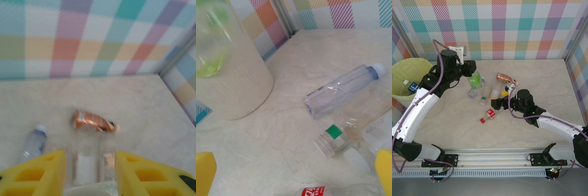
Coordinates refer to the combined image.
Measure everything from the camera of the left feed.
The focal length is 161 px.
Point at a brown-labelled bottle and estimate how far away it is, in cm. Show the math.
Pixel: (93, 120)
Edge pixels: (71, 118), (120, 126)
Apparent size = sqrt((120 - 71)^2 + (126 - 118)^2) = 50 px
Physical size ≈ 16.5 cm
Distance from the camera = focal length * physical size / apparent size = 161 * 16.5 / 50 = 53.1 cm
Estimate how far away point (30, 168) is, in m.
0.07
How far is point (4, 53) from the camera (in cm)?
48.2
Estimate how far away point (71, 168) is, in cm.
44.0
